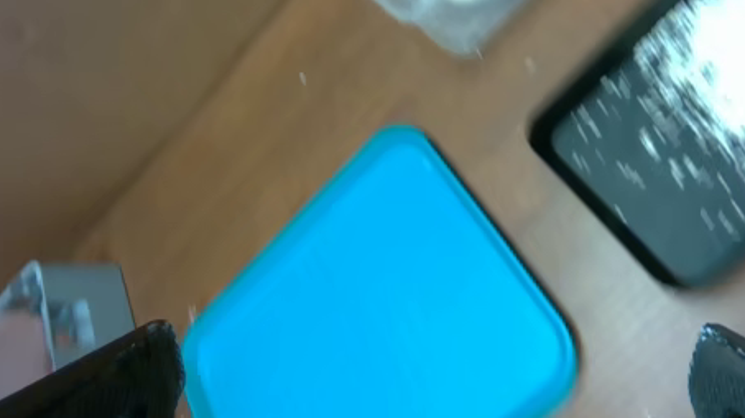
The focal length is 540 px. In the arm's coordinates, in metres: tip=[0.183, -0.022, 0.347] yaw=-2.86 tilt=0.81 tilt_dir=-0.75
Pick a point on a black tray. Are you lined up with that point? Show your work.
Black tray: at (691, 218)
Where the gripper would land if lowered vertically: (663, 305)
Error right in the picture ~ 0.026 m
Error up in the picture ~ 0.064 m
Picture right, in the arm's axes = (cos(yaw), sin(yaw)) = (cos(-2.86), sin(-2.86)) = (-0.961, -0.278)
Picture up, in the arm's axes = (-sin(yaw), cos(yaw)) = (0.278, -0.961)
Move = error right * picture right + error up * picture up = 0.026 * (-0.961, -0.278) + 0.064 * (0.278, -0.961) = (-0.007, -0.069) m
Target = tip + move = (0.183, -0.022) + (-0.007, -0.069) = (0.176, -0.091) m
Distance to move = sqrt((-0.007)**2 + (-0.069)**2) = 0.069 m
Lined up (within 0.02 m)? 0.069 >= 0.02, so no
